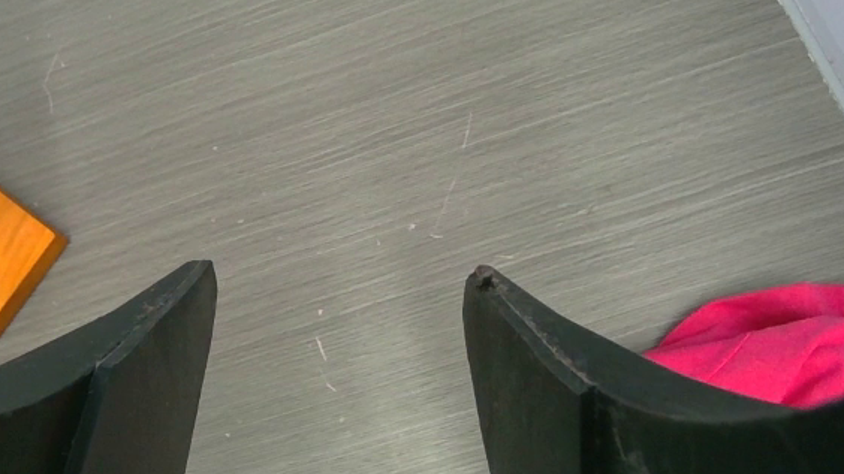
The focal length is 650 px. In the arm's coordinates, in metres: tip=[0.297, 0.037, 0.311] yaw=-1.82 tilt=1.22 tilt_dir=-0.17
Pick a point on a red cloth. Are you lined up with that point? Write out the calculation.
Red cloth: pixel (796, 344)
Spot straight below the gripper: (431, 373)
Offset right in the picture ≈ 0.192 m
Offset up in the picture ≈ 0.005 m
Picture right, in the arm's axes = (cos(yaw), sin(yaw)) = (cos(-1.82), sin(-1.82)) = (-0.247, -0.969)
Picture up, in the arm's axes = (-sin(yaw), cos(yaw)) = (0.969, -0.247)
Move = offset right × picture right + offset up × picture up = 0.192 × (-0.247, -0.969) + 0.005 × (0.969, -0.247) = (-0.043, -0.187) m
Target = tip + move = (0.297, 0.037) + (-0.043, -0.187) = (0.254, -0.150) m
Length of the move = √((-0.043)² + (-0.187)²) = 0.192 m
Lined up (within 0.02 m)? 0.192 ≥ 0.02, so no
